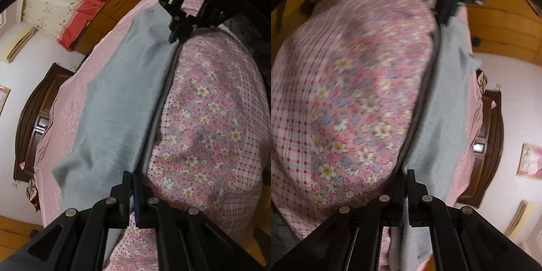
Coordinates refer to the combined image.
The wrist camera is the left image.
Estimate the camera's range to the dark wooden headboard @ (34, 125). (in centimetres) 143.0 cm
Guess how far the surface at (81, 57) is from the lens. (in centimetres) 190.3 cm
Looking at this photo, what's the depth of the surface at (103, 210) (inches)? 2.5 in
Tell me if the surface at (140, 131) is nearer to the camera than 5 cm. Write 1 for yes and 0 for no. 0
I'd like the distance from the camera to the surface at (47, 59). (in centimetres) 151.6 cm
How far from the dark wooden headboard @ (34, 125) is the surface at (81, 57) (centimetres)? 145.7 cm
